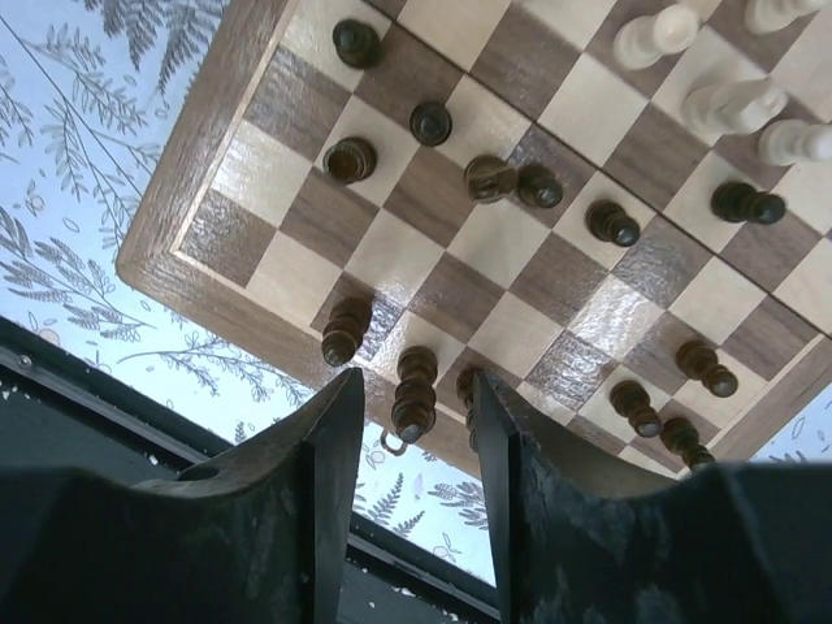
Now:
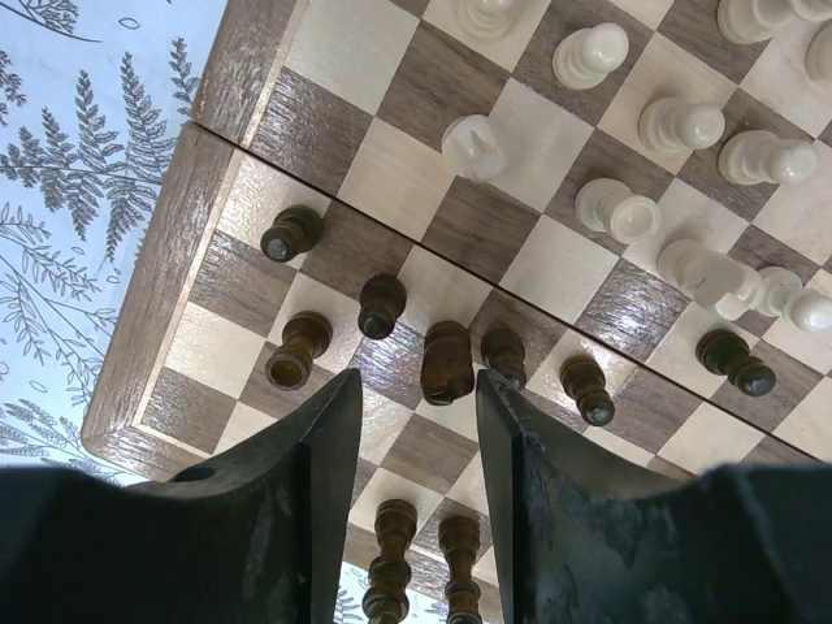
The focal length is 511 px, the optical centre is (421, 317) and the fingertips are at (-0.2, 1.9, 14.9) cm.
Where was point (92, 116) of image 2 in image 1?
out of view
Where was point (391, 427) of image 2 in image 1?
[422, 267]
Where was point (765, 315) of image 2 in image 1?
[777, 163]
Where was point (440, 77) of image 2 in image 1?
out of view
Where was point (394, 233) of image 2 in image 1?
[446, 61]
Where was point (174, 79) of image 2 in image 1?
out of view
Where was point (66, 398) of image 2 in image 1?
[98, 239]
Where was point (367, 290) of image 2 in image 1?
[417, 113]
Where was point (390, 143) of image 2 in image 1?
out of view
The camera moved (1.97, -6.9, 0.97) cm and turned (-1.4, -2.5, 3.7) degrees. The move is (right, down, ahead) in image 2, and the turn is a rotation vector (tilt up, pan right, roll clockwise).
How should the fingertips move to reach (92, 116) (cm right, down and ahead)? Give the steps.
Same point in image 1: out of view, so can't triangulate
Depth ≈ 18.3 cm
Right of the camera ≈ -11.9 cm
Down from the camera ≈ -7.3 cm
Offset = (right, down, depth) - fingertips = (-11.9, -7.3, 18.3) - (-0.2, 1.9, 14.9) = (-11.7, -9.2, 3.4) cm
If I closed now, would that point be between the fingertips? no
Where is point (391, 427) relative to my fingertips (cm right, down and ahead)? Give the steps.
Same point in image 1: (422, 267)
Lens distortion: small
With the camera's turn undone = (422, 267) rotated by (1.4, 2.5, -3.7) degrees = (441, 254)
Parallax in y = 254 - 427 = -173 px
Pixels from centre = 254 - 317 = -63 px
Depth = (focal length * move down - pixels from centre * move ahead) / parallax = (511 * (-6.9) - (-63) * 0.97) / (-173) = (-3525.9 - (-61.11)) / (-173) = -3464.79 / (-173) = 20.0 cm
Right of the camera = (x - centre x) * depth / focal length = (391 - 421) * 20.0 / 511 = -1.2 cm
Down from the camera = (y - centre y) * depth / focal length = (427 - 317) * 20.0 / 511 = 4.3 cm
Offset = (right, down, depth) - fingertips = (-1.2, 4.3, 20.0) - (-0.2, 1.9, 14.9) = (-1.0, 2.4, 5.1) cm
If I closed now, would that point be between the fingertips? no
